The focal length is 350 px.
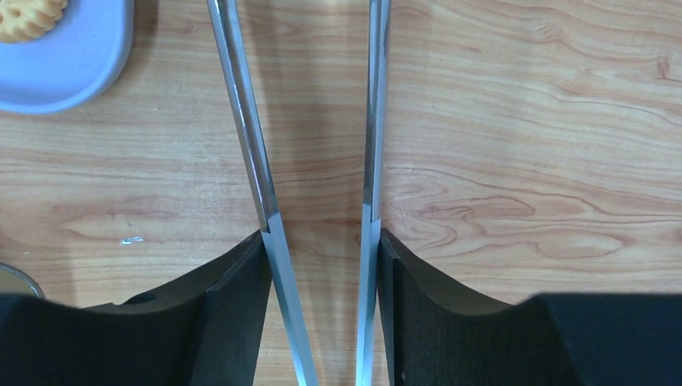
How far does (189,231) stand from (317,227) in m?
0.055

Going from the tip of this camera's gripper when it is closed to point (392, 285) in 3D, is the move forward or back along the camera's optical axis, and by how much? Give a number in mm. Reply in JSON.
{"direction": "back", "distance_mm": 50}

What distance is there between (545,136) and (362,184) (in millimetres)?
82

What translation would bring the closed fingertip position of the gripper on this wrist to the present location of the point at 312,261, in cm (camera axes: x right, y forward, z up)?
(-0.6, 0.9, -1.3)

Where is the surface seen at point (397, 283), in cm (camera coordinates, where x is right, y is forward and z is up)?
(1.6, 9.4, -2.5)

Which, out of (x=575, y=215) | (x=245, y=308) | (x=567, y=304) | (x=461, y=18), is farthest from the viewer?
(x=575, y=215)

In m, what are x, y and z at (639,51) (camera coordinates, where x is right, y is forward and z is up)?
(0.124, 0.141, 0.057)

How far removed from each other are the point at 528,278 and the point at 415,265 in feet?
0.333

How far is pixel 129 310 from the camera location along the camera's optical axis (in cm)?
6.0

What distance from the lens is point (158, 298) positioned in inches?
2.94

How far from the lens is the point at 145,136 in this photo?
13.7 cm

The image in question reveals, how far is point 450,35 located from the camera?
0.440ft

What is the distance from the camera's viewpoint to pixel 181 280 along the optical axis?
3.54 inches

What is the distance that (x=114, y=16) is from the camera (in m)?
0.120

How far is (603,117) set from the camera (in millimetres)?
148

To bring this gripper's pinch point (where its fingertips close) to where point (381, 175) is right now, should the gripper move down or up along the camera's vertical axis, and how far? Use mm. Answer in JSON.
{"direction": "up", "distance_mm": 26}

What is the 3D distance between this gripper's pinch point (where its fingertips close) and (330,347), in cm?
6.3

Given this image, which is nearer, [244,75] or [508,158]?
[244,75]

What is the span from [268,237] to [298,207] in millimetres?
22

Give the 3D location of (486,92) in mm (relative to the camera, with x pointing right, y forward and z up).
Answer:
(61, 141, 40)

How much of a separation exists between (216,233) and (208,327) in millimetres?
82

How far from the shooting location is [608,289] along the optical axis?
0.174m

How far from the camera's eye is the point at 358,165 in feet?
0.480

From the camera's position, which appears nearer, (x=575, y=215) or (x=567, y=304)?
(x=567, y=304)

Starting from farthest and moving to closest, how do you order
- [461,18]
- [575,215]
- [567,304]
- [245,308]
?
[575,215] > [461,18] > [245,308] > [567,304]

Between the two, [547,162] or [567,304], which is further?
[547,162]

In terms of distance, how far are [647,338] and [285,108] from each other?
12.6 cm
